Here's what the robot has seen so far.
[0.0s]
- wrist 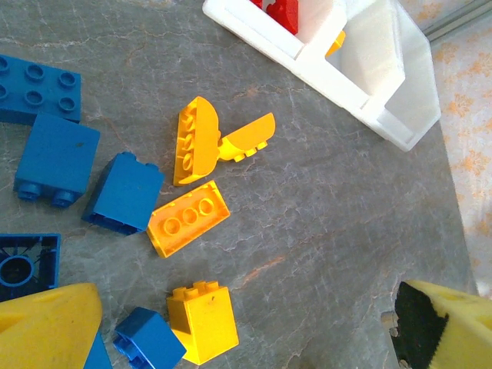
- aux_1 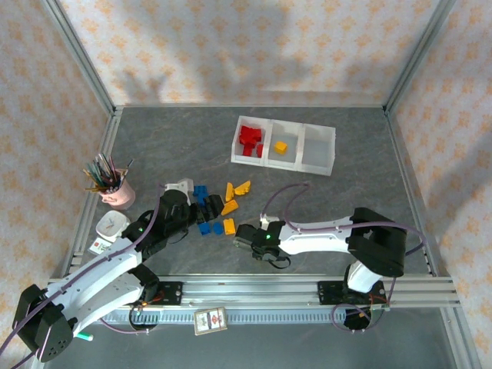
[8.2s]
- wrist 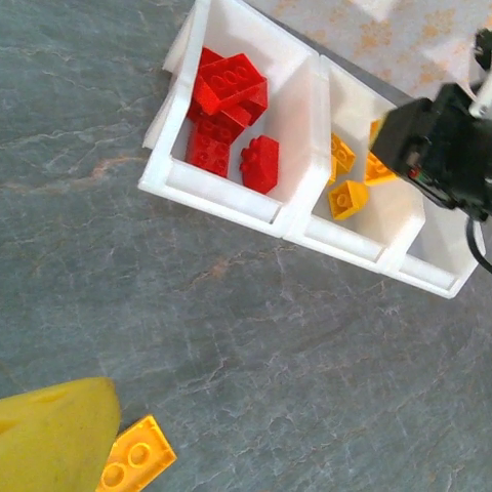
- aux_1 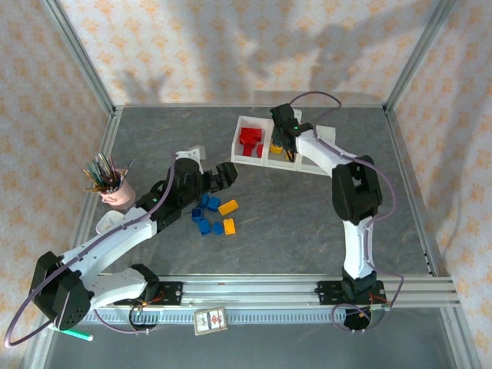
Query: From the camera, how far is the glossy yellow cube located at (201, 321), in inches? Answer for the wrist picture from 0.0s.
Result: 7.4 in from the camera.
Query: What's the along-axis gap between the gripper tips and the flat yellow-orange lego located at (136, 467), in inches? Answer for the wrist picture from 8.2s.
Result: It's 3.2 in.
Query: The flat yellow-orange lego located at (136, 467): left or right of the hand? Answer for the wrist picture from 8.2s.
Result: The answer is left.
